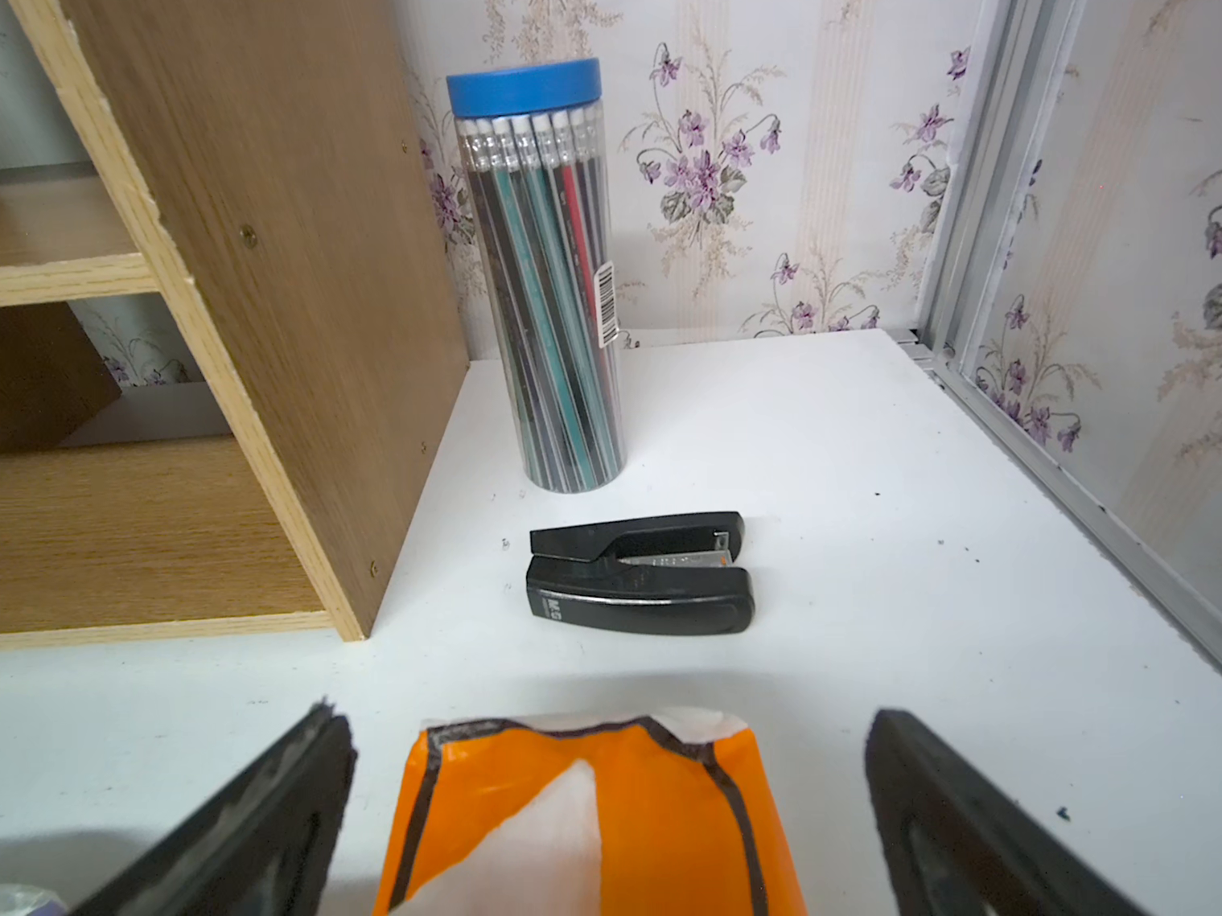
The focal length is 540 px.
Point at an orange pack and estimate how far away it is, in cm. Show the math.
Pixel: (579, 817)
Edges: (396, 812), (776, 812)
Size in the image = 776 − 396 = 380 px
Real size ≈ 9.1 cm
Depth = focal length × real size / size in the image = 540 × 9.1 / 380 = 12.9 cm
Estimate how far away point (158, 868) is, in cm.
6.3
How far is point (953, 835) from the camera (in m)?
0.075
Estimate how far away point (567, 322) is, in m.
0.273
